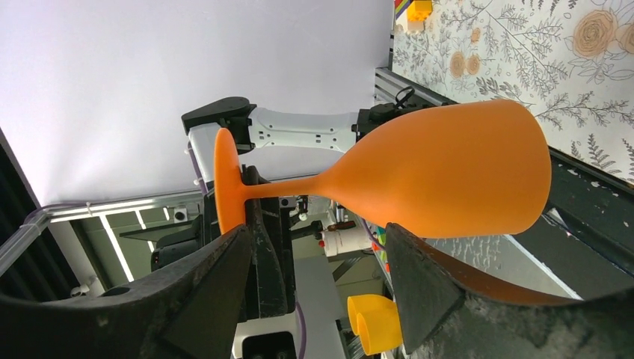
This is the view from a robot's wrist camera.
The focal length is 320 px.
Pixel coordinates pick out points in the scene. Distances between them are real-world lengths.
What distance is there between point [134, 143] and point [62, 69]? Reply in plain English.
Roughly 0.217 metres in a straight line.
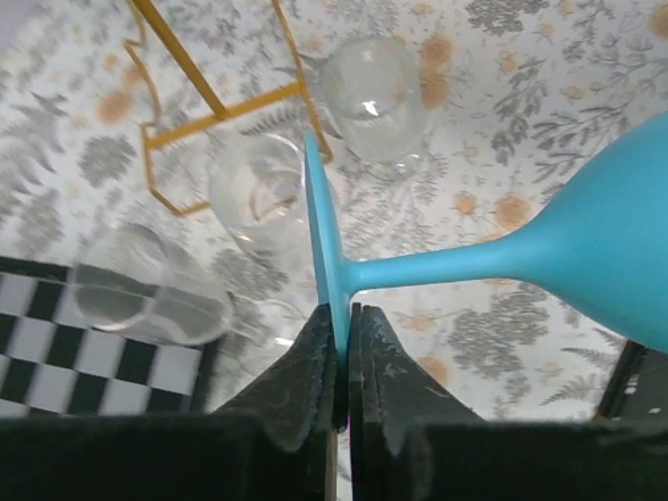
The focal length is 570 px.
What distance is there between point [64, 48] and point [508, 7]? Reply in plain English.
Roughly 0.472 metres in a straight line.
